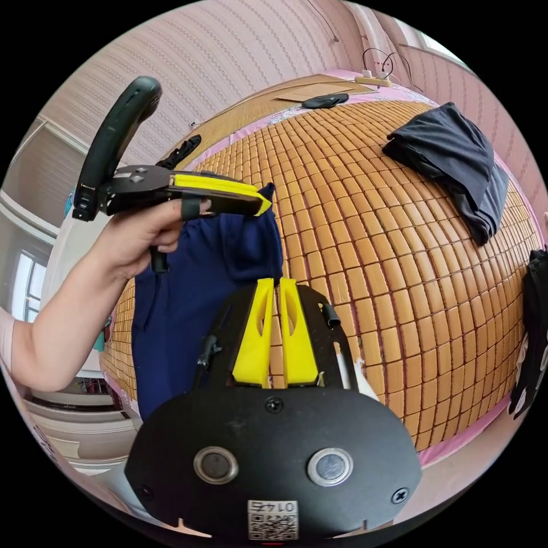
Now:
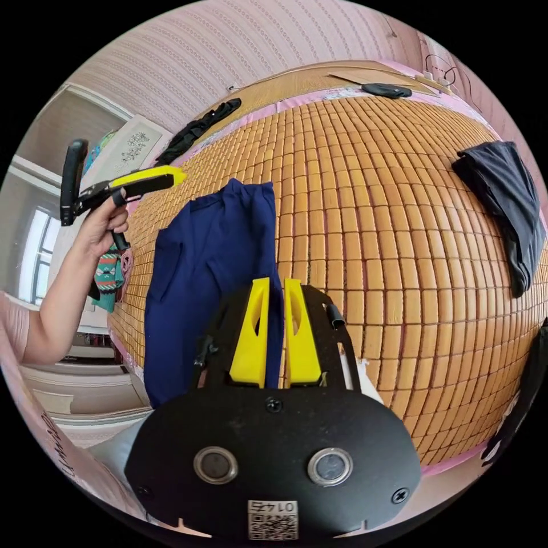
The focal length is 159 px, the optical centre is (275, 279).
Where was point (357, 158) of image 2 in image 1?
[293, 171]
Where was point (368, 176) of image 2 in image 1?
[303, 184]
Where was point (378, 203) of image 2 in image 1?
[312, 205]
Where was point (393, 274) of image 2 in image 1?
[333, 261]
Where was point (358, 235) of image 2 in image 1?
[297, 236]
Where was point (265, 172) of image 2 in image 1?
hidden
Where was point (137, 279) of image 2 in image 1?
[122, 316]
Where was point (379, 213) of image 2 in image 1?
[314, 213]
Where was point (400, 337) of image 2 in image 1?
[353, 316]
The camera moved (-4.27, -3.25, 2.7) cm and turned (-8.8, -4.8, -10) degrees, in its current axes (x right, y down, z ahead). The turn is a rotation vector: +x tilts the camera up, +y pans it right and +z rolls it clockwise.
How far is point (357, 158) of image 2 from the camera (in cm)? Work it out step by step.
In image 1: (293, 171)
Lens distortion: too large to triangulate
Depth by eye: about 20.4 cm
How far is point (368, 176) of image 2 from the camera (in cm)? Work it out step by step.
In image 1: (303, 184)
Lens distortion: too large to triangulate
Depth by eye: about 19.1 cm
